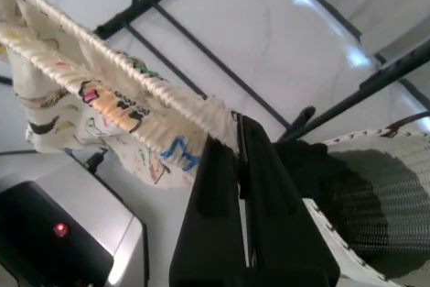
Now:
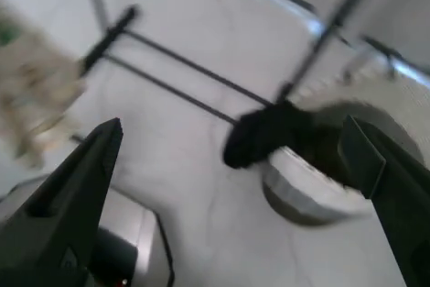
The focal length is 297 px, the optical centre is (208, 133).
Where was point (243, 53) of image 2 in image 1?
[273, 63]
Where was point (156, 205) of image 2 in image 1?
[143, 204]
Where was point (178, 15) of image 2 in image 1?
[216, 3]
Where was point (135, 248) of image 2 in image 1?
[112, 258]
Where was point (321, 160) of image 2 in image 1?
[326, 199]
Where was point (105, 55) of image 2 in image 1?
[129, 26]
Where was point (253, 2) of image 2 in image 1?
[296, 9]
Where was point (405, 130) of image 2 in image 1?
[429, 197]
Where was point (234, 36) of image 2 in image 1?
[268, 41]
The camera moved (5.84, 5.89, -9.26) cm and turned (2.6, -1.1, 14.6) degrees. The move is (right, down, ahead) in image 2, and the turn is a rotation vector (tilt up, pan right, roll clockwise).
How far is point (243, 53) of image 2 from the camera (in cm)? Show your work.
In image 1: (273, 63)
Lens distortion: small
Without the rotation = (273, 63) rotated by (-2.6, 1.1, -14.6) degrees = (260, 62)
Parallax in x = 260 - 243 = 17 px
Pixels from centre = 260 - 208 = 52 px
Depth = (focal length * move right - pixels from centre * move ahead) / parallax = (297 * 5.84 - 52 * (-9.26)) / 17 = (1734.48 - (-481.52)) / 17 = 2216 / 17 = 130.4 cm
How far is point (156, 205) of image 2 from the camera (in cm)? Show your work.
In image 1: (143, 204)
Lens distortion: small
Without the rotation = (143, 204) rotated by (-2.6, 1.1, -14.6) degrees = (170, 232)
Parallax in y = 232 - 205 = 27 px
Pixels from centre = 232 - 133 = 99 px
Depth = (focal length * move down - pixels from centre * move ahead) / parallax = (297 * 5.89 - 99 * (-9.26)) / 27 = (1749.33 - (-916.74)) / 27 = 2666.07 / 27 = 98.7 cm
